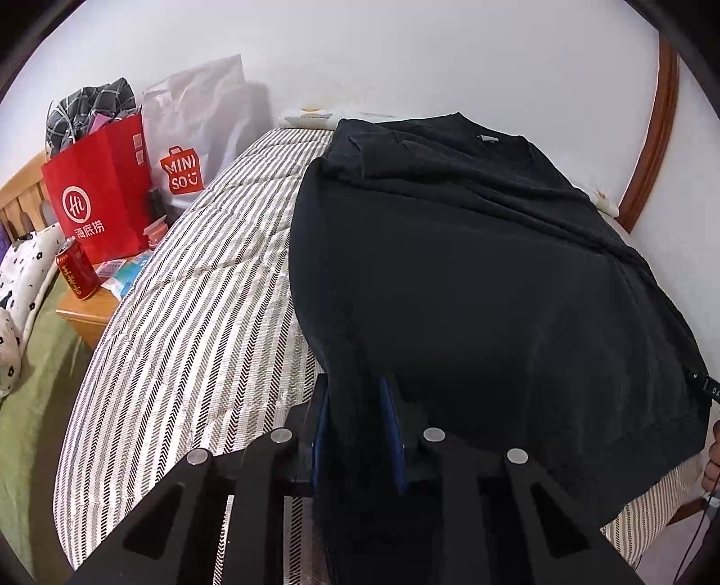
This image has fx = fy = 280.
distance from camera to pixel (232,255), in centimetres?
About 18.3 centimetres
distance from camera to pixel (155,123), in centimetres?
About 30.1 centimetres
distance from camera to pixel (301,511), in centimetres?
About 8.9 centimetres
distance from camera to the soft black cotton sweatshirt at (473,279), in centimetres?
About 17.4 centimetres
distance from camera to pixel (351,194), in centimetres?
About 24.0 centimetres
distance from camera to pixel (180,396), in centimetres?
About 11.3 centimetres
